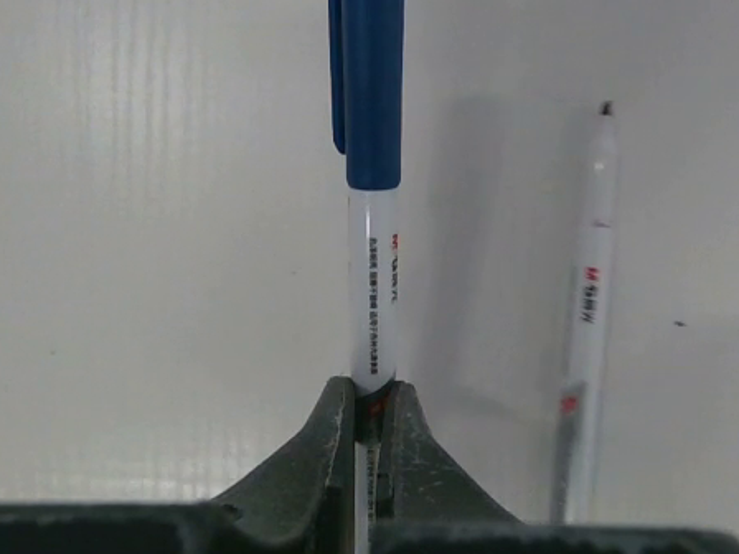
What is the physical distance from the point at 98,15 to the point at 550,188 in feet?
0.432

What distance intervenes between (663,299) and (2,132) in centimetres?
19.0

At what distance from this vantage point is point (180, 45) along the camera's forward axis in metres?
0.181

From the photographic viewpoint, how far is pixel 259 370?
18.4 cm

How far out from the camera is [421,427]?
0.118 m

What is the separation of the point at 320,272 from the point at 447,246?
0.036 m

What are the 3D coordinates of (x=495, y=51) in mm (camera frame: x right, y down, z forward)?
(35, -61, 178)

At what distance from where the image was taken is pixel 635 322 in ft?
0.588

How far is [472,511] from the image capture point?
0.080 m

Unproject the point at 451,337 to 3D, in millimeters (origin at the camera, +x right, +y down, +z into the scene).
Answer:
(23, 17, 181)

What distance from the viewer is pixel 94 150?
0.184 m

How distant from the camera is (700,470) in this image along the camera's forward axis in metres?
0.180

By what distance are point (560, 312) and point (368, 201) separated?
0.079m

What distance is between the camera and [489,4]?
177 mm

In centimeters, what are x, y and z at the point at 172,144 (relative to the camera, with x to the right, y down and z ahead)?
(-5.4, -3.6, 18.3)

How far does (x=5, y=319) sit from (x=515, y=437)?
0.149 meters

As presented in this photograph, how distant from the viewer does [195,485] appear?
18.7 centimetres

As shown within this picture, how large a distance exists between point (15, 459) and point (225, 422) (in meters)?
0.062
